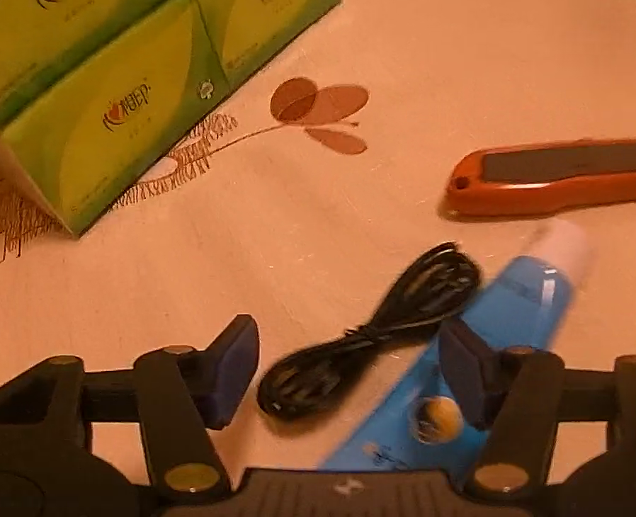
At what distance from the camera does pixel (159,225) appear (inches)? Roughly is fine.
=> 11 in
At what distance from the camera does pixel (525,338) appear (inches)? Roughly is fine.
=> 7 in
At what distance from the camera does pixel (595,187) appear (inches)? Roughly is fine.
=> 8 in
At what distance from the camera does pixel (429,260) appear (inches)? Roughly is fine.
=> 8 in
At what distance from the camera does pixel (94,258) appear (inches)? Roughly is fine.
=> 10 in
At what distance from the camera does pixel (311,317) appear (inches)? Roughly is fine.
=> 9 in
